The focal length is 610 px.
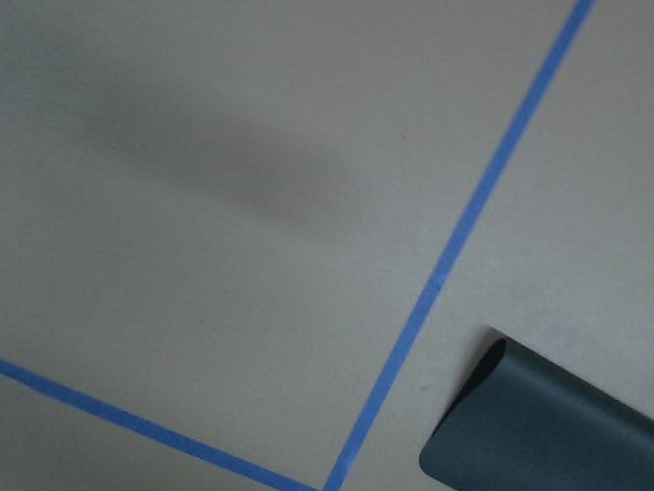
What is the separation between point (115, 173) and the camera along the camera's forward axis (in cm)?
36.1

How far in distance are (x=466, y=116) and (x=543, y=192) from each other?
68mm

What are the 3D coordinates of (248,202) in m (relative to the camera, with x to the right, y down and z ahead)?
(-0.047, -0.026, 0.367)

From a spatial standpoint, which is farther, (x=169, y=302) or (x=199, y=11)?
(x=169, y=302)

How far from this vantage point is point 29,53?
34.9 centimetres

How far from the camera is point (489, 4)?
13.91 inches

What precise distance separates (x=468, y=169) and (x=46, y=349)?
0.278 metres

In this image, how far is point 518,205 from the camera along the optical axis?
1.222 ft

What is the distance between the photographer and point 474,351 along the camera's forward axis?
386mm

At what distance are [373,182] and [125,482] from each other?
242 millimetres

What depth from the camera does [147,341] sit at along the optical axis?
37.7 cm

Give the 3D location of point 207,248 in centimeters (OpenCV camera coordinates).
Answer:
(-7.2, 0.2, 37.0)

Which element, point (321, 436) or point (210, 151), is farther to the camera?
point (321, 436)

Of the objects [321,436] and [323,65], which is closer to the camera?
[323,65]

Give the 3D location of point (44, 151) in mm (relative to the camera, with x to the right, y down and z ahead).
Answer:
(-164, -55, 358)

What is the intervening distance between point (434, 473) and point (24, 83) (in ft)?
1.126

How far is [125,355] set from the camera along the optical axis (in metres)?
0.378

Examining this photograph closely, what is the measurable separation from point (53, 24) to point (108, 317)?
6.80 inches

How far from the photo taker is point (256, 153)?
362 millimetres

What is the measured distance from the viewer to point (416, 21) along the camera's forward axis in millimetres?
354

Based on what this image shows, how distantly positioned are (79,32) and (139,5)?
3.7cm
